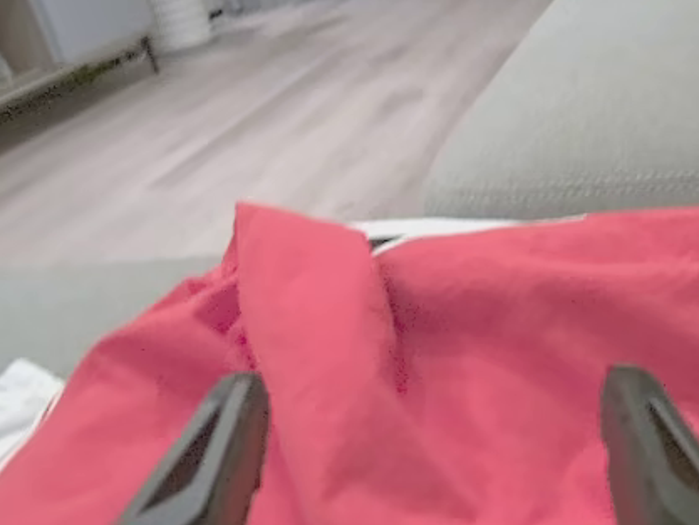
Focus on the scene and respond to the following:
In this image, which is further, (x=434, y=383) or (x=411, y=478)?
(x=434, y=383)

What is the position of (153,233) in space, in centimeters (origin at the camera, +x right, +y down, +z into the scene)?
(-37.3, -5.1, 163.7)

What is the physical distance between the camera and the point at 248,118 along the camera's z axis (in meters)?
2.25

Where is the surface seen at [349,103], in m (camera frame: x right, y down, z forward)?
(0.004, -0.400, 2.144)

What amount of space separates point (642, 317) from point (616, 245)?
4.5 centimetres

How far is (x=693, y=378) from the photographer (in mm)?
216

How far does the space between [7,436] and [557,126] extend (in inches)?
16.69

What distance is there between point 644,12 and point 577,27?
63mm

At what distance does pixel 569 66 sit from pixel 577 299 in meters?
0.50

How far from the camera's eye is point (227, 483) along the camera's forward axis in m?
0.09

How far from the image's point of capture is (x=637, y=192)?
1.716ft

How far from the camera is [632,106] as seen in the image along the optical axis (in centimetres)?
57.8

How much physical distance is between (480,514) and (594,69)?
521mm

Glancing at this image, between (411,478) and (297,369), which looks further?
(297,369)

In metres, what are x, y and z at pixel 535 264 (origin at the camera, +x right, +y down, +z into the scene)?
(0.055, 0.001, 0.243)

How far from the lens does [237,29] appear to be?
3.66 metres

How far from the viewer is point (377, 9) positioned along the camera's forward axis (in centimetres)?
328.7

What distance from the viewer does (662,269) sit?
23.0 cm

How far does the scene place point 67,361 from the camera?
380mm

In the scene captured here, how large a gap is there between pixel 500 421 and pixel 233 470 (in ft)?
0.48
